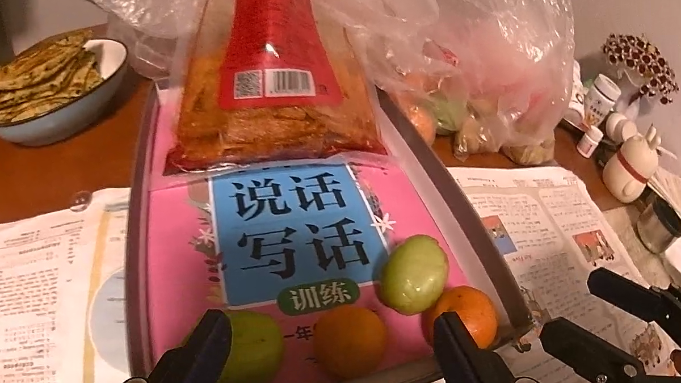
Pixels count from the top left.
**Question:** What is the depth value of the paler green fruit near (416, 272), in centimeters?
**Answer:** I'd estimate 19.1 centimeters.

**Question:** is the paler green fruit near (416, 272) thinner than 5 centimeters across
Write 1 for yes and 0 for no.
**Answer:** 1

